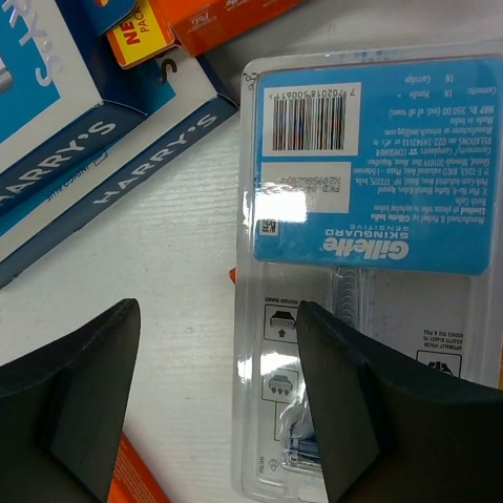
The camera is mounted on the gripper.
To put the Gillette blister pack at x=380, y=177 dead centre, is aiming the camera a bit more to the left the correct fix? -> no
A gripper heading camera-right to come level with the Gillette blister pack halts here. Which error is this, overshot or stopped short? -> stopped short
If the camera were level and pointing due south, would the orange box at x=134, y=485 be toward the east or west? -> east
